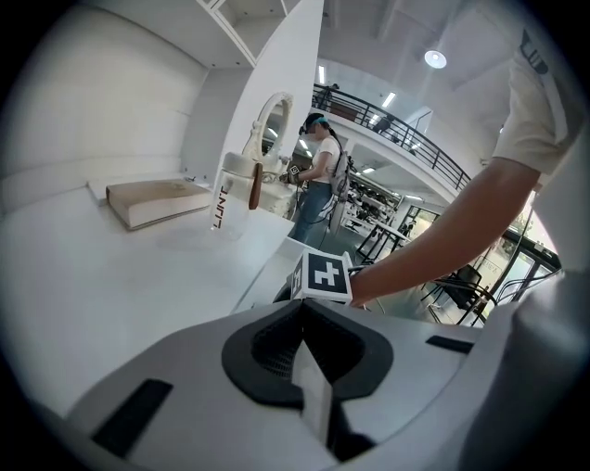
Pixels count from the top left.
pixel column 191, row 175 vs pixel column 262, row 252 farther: pixel column 191, row 175
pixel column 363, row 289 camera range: 205 mm
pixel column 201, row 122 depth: 419 mm
